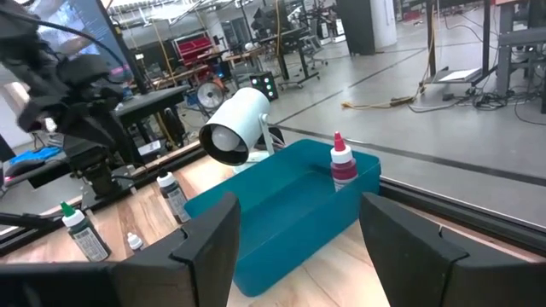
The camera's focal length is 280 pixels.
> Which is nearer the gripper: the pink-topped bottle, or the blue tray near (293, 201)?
the pink-topped bottle
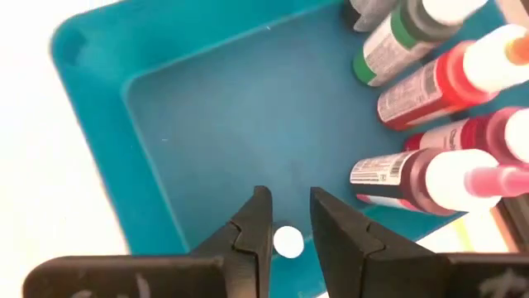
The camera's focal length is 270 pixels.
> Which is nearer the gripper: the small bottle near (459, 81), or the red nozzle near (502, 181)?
the red nozzle
